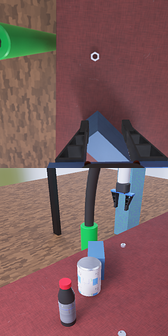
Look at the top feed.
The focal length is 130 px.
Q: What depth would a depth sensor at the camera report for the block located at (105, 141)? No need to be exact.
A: 29 cm.
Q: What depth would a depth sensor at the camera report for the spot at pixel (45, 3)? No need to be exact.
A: 95 cm.
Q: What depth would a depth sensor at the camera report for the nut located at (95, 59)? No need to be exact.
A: 32 cm.
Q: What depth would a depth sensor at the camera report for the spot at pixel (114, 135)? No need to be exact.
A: 33 cm.
